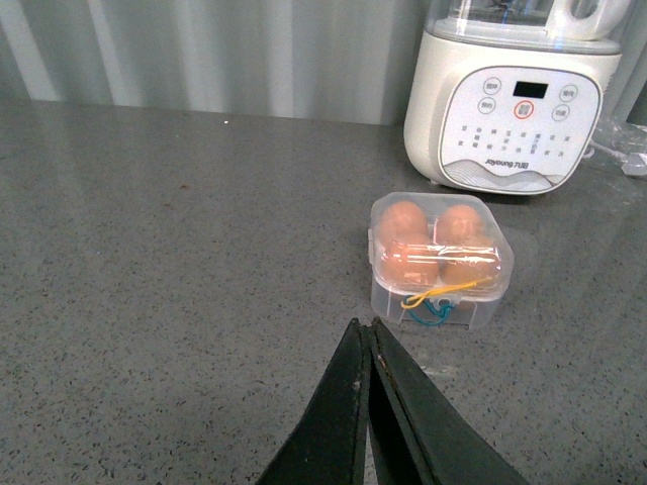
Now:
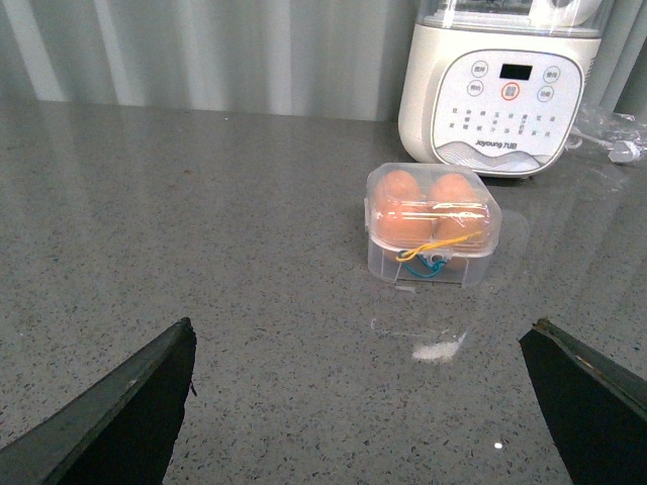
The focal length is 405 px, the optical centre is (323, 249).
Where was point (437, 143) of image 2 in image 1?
[445, 161]
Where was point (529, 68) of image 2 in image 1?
[544, 86]
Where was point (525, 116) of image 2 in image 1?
[538, 136]
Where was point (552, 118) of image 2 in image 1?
[567, 138]
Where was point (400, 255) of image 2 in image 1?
[406, 300]
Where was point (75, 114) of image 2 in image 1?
[69, 116]
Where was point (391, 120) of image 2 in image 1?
[397, 124]
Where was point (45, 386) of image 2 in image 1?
[31, 453]
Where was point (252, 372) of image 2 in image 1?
[249, 435]
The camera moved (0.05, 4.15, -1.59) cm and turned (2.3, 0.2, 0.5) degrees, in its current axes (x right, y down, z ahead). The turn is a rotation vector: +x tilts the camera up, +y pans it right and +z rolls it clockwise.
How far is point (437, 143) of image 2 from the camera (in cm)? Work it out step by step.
Match in image 1: (445, 161)
Lens distortion: small
Corrected for the turn = (445, 161) rotated by (-2.3, -0.2, -0.5) degrees = (442, 177)
Shift in y = 177 - 143 = 34 px
Pixels from centre = 177 - 249 = -72 px
Depth = (focal length * move down - pixels from centre * move ahead) / shift = (405 * 4.15 - (-72) * (-1.59)) / 34 = (1680.75 - 114.48) / 34 = 1566.27 / 34 = 46.1 cm
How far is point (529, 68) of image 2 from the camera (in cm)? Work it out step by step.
Match in image 1: (544, 86)
Lens distortion: small
Corrected for the turn = (544, 86) rotated by (-2.3, -0.2, -0.5) degrees = (537, 103)
Shift in y = 103 - 68 = 35 px
Pixels from centre = 103 - 249 = -146 px
Depth = (focal length * move down - pixels from centre * move ahead) / shift = (405 * 4.15 - (-146) * (-1.59)) / 35 = (1680.75 - 232.14) / 35 = 1448.61 / 35 = 41.4 cm
